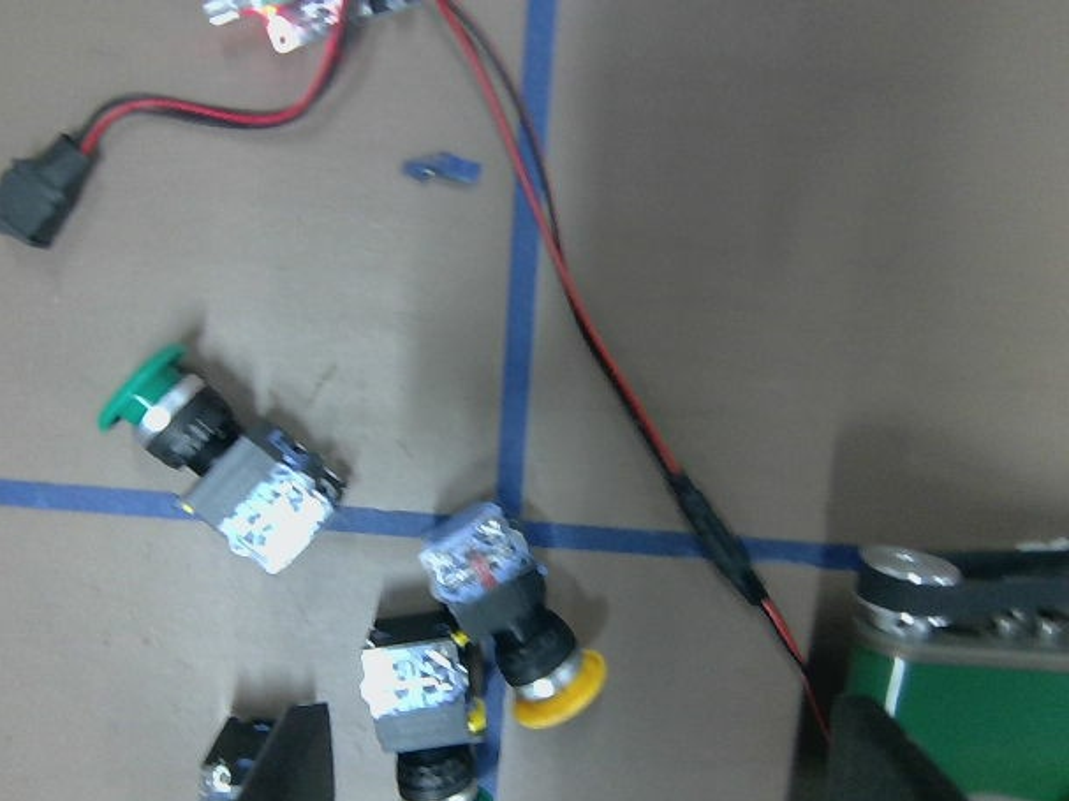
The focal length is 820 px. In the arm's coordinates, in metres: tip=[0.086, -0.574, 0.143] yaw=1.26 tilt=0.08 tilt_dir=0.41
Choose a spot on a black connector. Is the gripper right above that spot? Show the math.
Black connector: at (30, 203)
Spot straight below the gripper: (525, 511)
Offset right in the image: about -0.160 m
Offset up in the image: about 0.113 m
Image right, in the arm's axes = (cos(yaw), sin(yaw)) = (cos(1.26), sin(1.26)) = (0.306, 0.952)
Image up, in the arm's axes = (-sin(yaw), cos(yaw)) = (-0.952, 0.306)
Move = offset right * image right + offset up * image up = -0.160 * (0.306, 0.952) + 0.113 * (-0.952, 0.306) = (-0.157, -0.118) m
Target = tip + move = (0.086, -0.574) + (-0.157, -0.118) = (-0.071, -0.692) m
Length of the move = sqrt((-0.157)^2 + (-0.118)^2) = 0.196 m
Lined up (within 0.02 m)? 0.196 >= 0.02, so no
